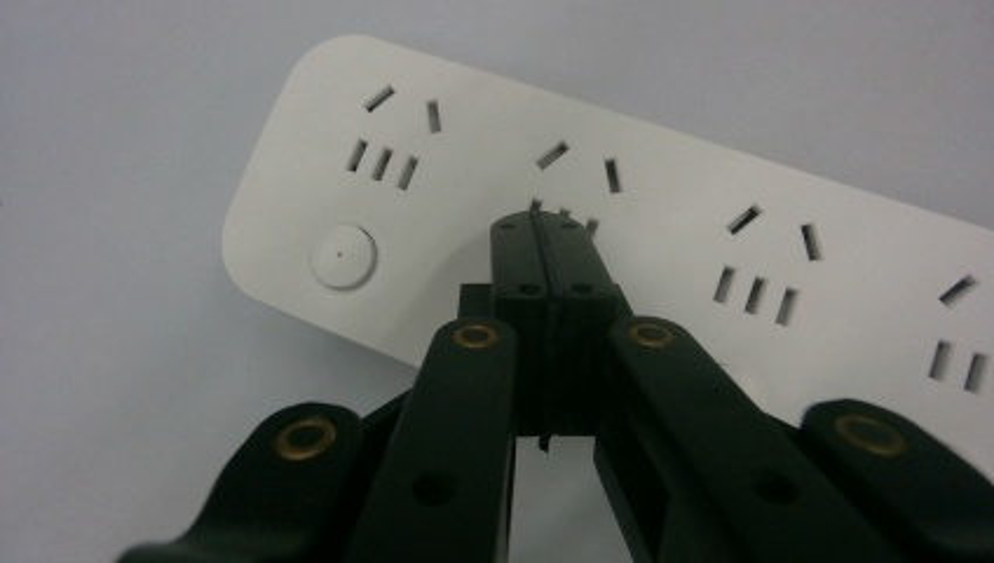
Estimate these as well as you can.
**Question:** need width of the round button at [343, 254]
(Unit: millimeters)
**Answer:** I'd say 14 mm.

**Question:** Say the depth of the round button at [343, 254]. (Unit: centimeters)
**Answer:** 11.2 cm from the camera.

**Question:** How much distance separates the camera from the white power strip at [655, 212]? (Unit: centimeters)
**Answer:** 10.8 cm or so.

